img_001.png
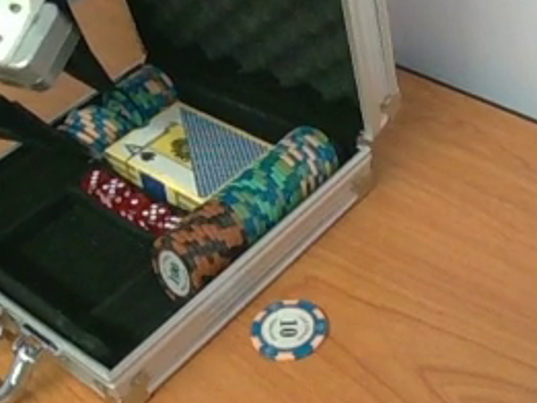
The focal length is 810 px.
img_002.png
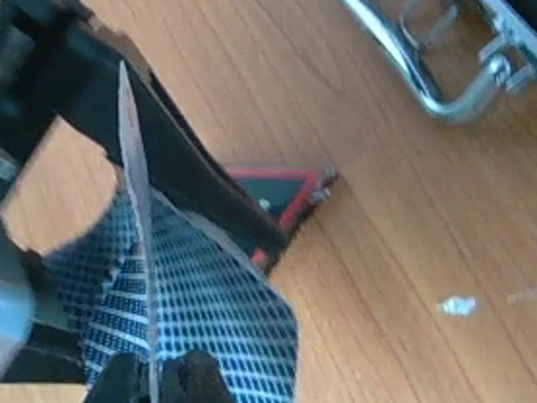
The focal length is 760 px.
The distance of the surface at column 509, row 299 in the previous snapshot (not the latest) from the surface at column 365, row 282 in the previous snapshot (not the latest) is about 77 mm.
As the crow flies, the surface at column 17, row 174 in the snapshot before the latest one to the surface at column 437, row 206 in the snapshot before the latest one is 264 mm.
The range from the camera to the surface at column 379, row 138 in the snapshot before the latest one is 532 mm.
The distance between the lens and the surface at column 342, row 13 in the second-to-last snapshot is 428 mm.
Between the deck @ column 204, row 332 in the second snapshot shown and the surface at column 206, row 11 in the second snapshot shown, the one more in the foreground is the deck @ column 204, row 332 in the second snapshot shown.
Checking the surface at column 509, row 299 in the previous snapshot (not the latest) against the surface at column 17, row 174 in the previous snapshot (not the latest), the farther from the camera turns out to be the surface at column 17, row 174 in the previous snapshot (not the latest).
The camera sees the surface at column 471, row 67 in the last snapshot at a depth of 307 mm.
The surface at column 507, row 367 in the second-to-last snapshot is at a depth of 382 mm.
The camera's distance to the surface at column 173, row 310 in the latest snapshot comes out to 170 mm.
